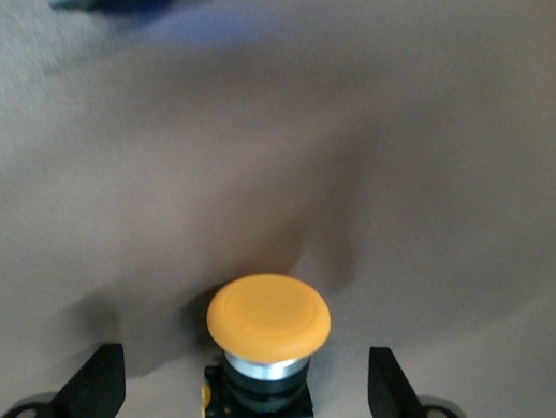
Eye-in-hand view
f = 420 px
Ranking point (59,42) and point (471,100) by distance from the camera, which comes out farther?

Point (471,100)

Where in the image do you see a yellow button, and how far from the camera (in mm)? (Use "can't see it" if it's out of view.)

(267,322), 128mm

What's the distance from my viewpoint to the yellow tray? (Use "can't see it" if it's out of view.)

can't see it

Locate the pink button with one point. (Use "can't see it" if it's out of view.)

can't see it

